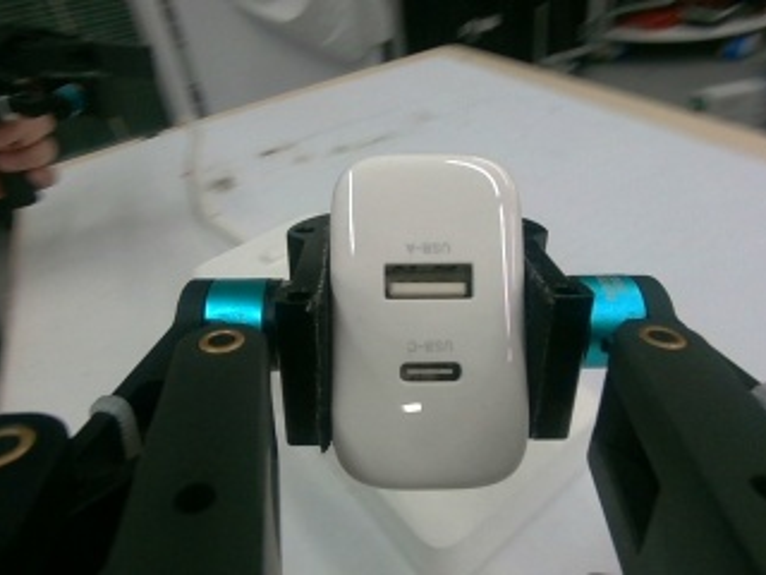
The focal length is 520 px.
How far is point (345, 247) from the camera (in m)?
0.10
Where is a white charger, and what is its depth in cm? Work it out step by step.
Position in the image: (424, 240)
Edges: (426, 156), (431, 486)
Size in the image = √((431 - 426)² + (486 - 156)²) = 330 px
Actual size ≈ 6.2 cm
Distance from the camera = focal length · actual size / size in the image = 520 · 6.2 / 330 = 9.8 cm
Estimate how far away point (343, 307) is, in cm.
9.8
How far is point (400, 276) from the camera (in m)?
0.10
